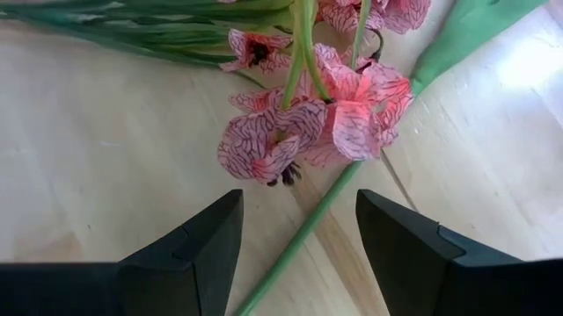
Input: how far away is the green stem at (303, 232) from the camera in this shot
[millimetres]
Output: It's about 124 mm away.
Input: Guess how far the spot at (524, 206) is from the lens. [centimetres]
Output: It's roughly 13.2 cm from the lens.
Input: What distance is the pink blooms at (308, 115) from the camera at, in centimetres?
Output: 7.5 cm, roughly.
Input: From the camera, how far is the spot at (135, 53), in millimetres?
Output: Somewhere near 135 mm.
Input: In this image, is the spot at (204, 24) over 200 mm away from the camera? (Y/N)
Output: N
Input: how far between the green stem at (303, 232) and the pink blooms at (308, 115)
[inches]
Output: 2.6 in
